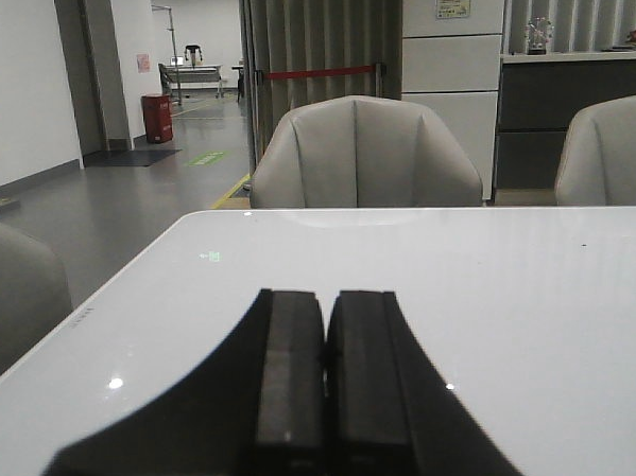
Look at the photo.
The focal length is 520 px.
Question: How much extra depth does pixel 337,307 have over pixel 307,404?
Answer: 2.8 centimeters

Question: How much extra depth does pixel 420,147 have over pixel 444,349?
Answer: 62.4 centimeters

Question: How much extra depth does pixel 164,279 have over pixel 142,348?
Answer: 15.3 centimeters

